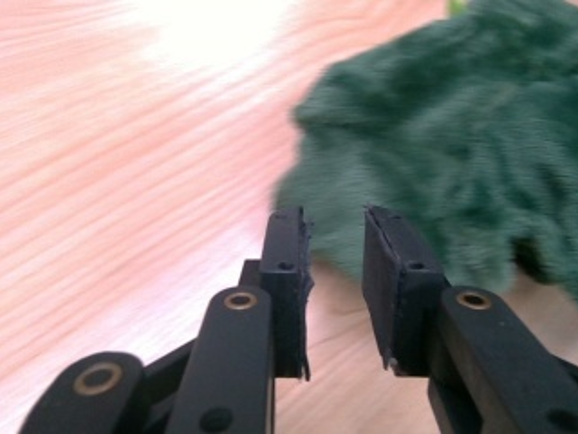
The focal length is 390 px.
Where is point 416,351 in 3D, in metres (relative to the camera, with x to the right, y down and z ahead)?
(0.026, 0.027, 0.079)

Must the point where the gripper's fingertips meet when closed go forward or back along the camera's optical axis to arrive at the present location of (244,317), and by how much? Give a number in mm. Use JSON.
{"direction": "back", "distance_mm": 47}

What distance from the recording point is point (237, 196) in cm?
18.2

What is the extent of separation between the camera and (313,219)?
13.8 centimetres

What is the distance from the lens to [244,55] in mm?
224

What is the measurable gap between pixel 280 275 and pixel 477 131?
0.113 meters

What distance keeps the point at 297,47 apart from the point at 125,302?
16.8 centimetres

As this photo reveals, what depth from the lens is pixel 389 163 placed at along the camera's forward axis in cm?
14.5

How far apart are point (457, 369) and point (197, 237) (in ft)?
0.421

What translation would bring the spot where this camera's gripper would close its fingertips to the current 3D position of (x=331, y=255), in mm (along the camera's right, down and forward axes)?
(3, 6, 21)

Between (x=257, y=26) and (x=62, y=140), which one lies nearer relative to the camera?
(x=62, y=140)

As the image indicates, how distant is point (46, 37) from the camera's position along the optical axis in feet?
0.708

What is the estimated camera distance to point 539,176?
0.148m

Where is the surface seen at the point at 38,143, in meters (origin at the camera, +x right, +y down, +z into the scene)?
(-0.118, -0.034, 0.185)

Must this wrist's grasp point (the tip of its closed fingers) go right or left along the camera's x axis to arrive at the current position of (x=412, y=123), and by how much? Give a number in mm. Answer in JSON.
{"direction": "right", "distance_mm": 37}

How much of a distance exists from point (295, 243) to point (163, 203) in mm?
109

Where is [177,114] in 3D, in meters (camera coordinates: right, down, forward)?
(-0.056, -0.052, 0.200)

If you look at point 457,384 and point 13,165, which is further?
point 13,165

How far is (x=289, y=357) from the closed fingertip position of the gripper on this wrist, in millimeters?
42

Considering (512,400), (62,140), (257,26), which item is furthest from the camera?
(257,26)

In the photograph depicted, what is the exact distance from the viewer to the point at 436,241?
0.139 meters

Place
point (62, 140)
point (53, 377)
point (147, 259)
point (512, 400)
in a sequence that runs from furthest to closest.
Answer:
point (62, 140)
point (147, 259)
point (53, 377)
point (512, 400)

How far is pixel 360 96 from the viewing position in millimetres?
149

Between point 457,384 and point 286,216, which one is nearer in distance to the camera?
point 457,384

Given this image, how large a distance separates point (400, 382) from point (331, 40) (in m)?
0.191

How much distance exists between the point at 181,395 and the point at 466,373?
4.3 cm

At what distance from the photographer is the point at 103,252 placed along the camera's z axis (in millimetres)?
164
